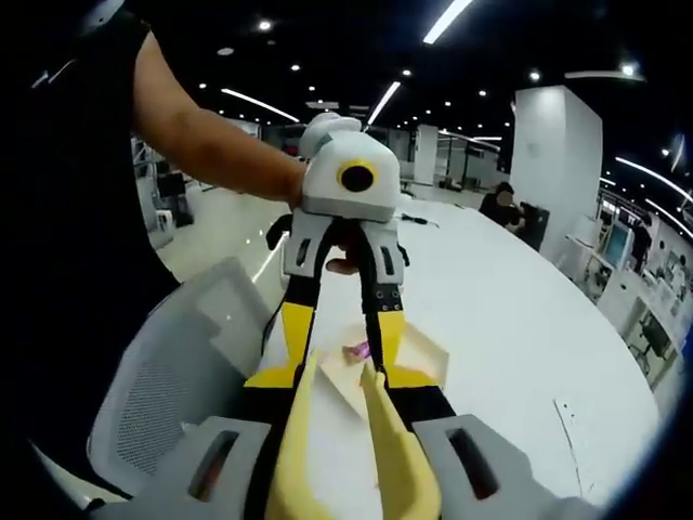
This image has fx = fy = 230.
need distance the pink candy at column 355, row 350 to the beige container at column 428, row 351
A. 2.1 inches
B. 5.4 inches
C. 3.4 inches
D. 8.7 inches
B
need distance the spot at column 501, row 287 to the spot at column 522, row 360
A. 3.6 inches
B. 12.5 inches
C. 6.7 inches
B
need distance the spot at column 399, row 76 to the spot at column 392, row 81
A. 9.5 inches
B. 2.3 inches
C. 1.2 inches
D. 4.7 inches
A
